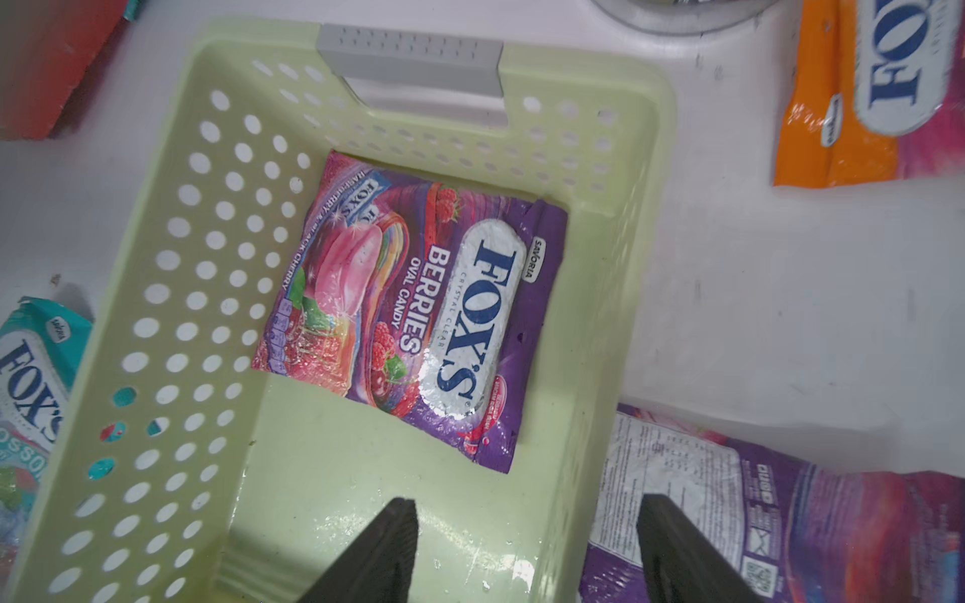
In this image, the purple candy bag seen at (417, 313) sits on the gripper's left.
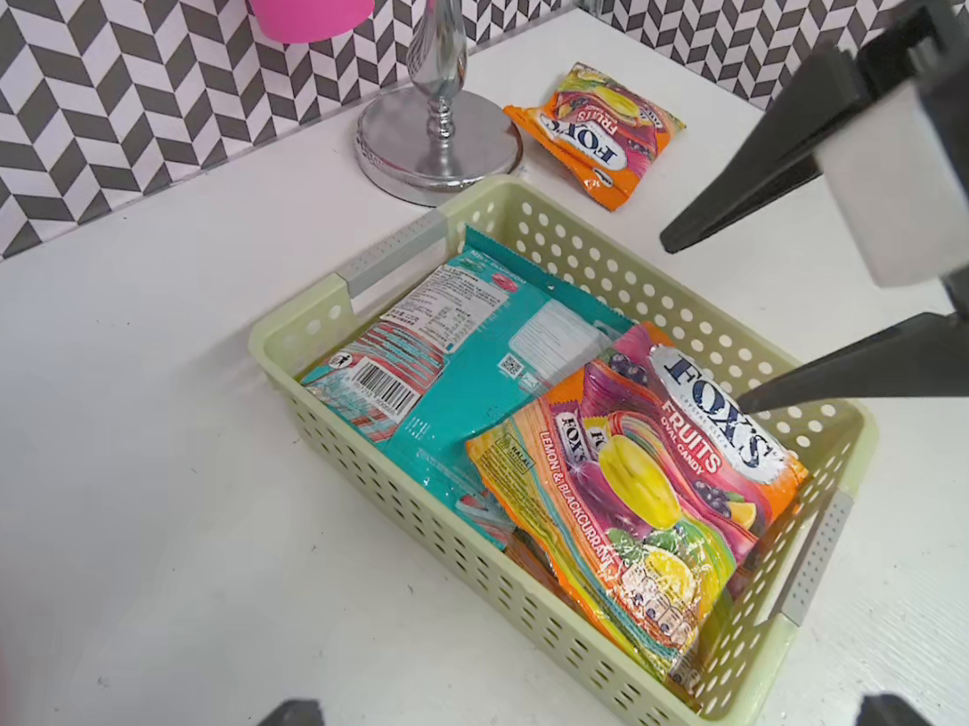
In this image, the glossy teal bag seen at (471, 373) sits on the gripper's left.
